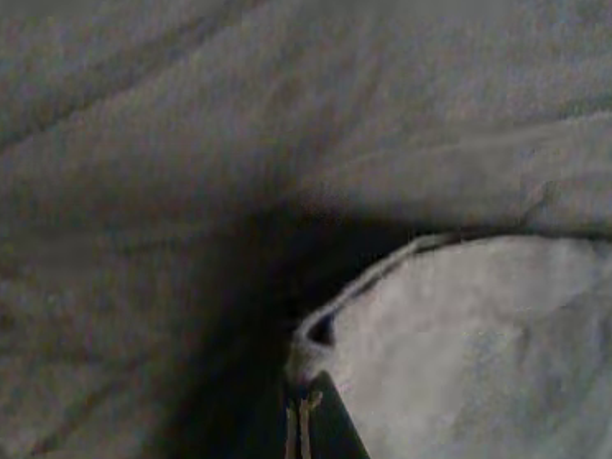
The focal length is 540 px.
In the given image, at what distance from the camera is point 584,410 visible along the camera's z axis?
232mm

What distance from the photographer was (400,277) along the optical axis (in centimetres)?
18.9

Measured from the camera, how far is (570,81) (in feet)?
0.604

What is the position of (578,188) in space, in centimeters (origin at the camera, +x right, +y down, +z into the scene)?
(10.2, -1.6, 19.9)

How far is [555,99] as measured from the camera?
0.185 meters

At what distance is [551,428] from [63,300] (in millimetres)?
202

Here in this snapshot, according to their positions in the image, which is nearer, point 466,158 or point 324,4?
point 324,4

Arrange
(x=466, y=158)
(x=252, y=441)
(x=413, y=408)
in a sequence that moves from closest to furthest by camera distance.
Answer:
(x=252, y=441) < (x=466, y=158) < (x=413, y=408)

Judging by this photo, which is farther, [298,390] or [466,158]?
[466,158]

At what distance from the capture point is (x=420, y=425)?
215 millimetres

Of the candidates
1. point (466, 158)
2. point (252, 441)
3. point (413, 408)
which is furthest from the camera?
point (413, 408)

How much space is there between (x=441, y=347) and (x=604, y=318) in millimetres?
72

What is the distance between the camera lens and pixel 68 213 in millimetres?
161

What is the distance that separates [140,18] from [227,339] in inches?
4.21

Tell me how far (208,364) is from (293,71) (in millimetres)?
104

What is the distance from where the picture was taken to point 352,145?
17.5 centimetres

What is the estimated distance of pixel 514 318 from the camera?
20.8 centimetres

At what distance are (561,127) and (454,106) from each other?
0.043m

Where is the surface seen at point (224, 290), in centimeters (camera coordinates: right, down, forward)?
(-2.7, 2.0, 18.1)

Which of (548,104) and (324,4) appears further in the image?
(548,104)

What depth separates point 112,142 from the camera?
6.21 inches

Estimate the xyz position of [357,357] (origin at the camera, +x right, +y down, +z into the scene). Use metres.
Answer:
(0.019, 0.046, 0.196)

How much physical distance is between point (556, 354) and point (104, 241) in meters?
0.179
